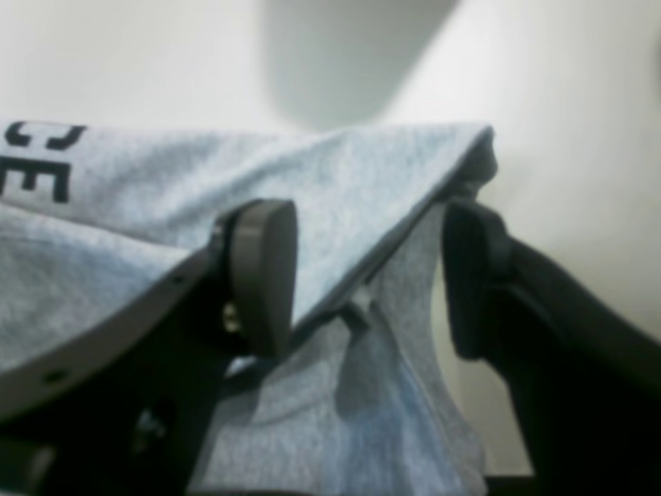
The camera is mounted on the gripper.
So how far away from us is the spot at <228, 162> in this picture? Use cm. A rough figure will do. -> 17 centimeters.
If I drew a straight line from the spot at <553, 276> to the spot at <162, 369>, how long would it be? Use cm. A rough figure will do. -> 8 centimeters.
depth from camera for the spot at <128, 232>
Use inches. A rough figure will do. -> 7 inches.
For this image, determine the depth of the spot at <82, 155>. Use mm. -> 170 millimeters.
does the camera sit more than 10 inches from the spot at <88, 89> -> Nope.
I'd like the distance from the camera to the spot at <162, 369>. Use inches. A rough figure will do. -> 3 inches.
